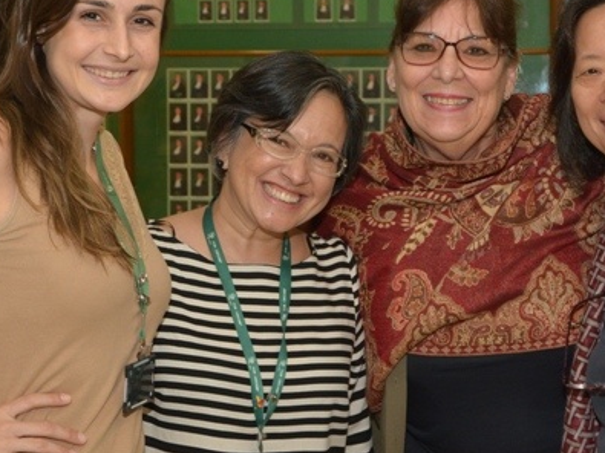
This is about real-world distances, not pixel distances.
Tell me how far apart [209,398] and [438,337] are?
529 millimetres

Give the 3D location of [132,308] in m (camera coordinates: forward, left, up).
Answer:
(1.97, 0.26, -0.13)

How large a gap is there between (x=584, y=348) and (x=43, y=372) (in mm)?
981

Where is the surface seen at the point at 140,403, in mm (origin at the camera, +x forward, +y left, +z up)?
(2000, 256, -279)

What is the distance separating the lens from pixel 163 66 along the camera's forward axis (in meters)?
6.71

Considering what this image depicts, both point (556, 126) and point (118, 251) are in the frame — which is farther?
point (556, 126)

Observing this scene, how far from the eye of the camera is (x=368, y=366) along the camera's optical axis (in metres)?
2.57

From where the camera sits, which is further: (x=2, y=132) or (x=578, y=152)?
(x=578, y=152)

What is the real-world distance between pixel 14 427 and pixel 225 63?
502 cm

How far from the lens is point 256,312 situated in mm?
2338

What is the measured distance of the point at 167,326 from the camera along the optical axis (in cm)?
230

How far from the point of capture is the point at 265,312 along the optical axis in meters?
2.35

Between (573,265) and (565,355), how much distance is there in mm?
185

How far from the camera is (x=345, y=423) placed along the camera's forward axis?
2.44 m

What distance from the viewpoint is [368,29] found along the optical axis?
6.69 metres

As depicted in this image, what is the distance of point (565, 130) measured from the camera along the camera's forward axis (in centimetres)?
251

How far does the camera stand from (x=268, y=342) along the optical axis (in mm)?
2313

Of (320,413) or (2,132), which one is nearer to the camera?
(2,132)

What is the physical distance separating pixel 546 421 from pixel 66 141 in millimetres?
1121

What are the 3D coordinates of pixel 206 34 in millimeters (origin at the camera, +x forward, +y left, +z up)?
(6746, 508, 1011)

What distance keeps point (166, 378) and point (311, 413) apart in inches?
10.9
